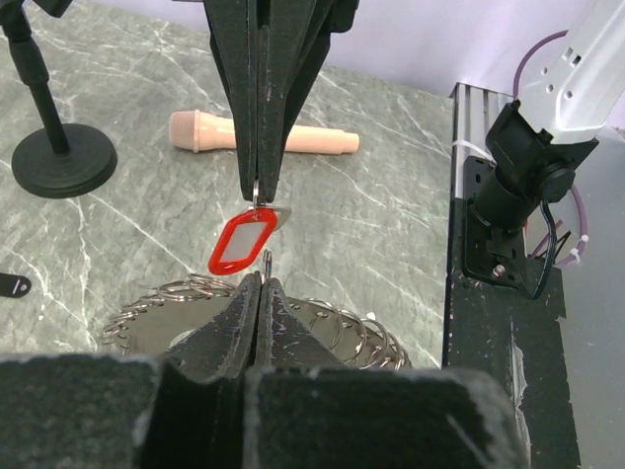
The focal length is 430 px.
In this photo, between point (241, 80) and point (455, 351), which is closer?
point (241, 80)

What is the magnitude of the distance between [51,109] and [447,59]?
580 millimetres

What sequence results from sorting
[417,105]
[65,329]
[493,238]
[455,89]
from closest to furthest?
[65,329], [493,238], [417,105], [455,89]

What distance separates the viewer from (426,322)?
433 mm

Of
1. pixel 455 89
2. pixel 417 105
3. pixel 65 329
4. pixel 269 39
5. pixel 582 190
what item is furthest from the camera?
pixel 455 89

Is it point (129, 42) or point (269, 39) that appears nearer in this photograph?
point (269, 39)

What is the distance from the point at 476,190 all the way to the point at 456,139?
0.111 meters

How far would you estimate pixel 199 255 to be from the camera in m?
0.430

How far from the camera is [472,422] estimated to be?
0.032 m

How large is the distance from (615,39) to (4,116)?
632 millimetres

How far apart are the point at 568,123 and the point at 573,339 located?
216 mm

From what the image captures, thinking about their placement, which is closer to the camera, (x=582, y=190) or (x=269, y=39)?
(x=269, y=39)

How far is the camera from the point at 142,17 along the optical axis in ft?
2.251

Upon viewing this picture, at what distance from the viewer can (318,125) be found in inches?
23.32

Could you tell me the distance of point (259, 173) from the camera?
0.495 ft

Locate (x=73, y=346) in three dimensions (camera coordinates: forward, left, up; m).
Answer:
(0.351, 0.207, -0.096)

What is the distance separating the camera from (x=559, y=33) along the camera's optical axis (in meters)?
0.636

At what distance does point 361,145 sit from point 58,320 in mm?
416

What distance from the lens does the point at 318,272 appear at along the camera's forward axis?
0.445 meters

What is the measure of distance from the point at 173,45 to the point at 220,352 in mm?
684

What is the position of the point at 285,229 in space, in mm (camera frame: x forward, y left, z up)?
(471, 31, 5)

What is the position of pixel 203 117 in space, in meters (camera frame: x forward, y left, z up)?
(0.491, 0.128, 0.138)

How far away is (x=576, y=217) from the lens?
564 millimetres
